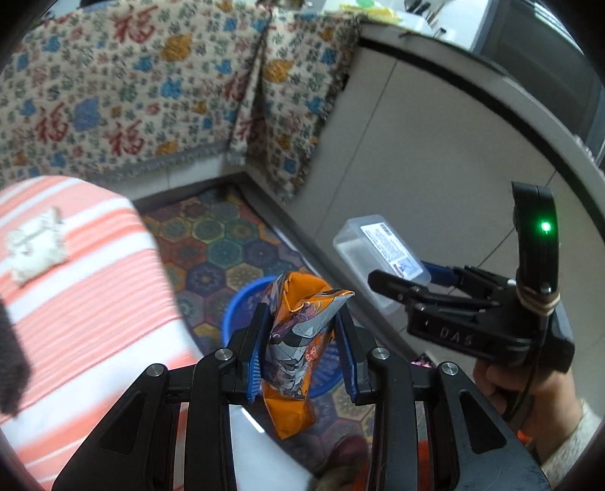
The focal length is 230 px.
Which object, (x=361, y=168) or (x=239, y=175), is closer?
(x=361, y=168)

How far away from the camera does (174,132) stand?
585 millimetres

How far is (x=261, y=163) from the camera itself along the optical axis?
0.79 metres

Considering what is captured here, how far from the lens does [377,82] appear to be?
0.43m

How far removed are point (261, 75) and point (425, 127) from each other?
51.0 cm

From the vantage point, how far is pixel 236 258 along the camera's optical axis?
78.4 cm

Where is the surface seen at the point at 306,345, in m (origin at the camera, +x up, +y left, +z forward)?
(-0.040, -0.003, 0.092)

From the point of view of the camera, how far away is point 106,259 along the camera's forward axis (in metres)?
0.17

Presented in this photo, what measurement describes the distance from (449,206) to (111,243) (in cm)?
57.2

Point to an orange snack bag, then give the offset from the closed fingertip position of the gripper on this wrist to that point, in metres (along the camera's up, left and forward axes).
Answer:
(298, 339), offset (-0.002, 0.000, -0.041)

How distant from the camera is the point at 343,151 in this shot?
592 millimetres

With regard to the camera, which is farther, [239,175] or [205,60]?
[239,175]

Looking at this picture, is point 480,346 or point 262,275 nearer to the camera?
point 480,346

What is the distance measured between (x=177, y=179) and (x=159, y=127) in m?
0.23

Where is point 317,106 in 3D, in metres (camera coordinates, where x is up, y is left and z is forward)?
(0.389, -0.050, 0.542)

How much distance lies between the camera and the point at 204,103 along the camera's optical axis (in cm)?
58.1

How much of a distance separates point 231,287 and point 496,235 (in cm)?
72.3

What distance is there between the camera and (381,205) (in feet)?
1.87
